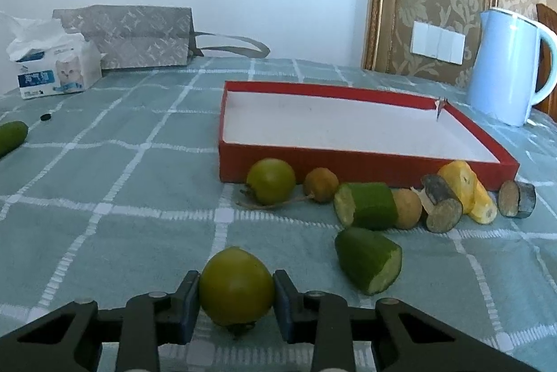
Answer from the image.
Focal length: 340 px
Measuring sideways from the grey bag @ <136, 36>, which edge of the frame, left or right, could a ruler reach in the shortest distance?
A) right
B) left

B

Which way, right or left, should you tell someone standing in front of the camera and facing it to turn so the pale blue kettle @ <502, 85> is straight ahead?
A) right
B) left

B

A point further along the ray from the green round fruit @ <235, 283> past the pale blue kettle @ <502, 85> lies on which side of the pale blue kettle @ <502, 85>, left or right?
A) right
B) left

A

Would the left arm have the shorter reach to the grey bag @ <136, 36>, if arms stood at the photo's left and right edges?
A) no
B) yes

B

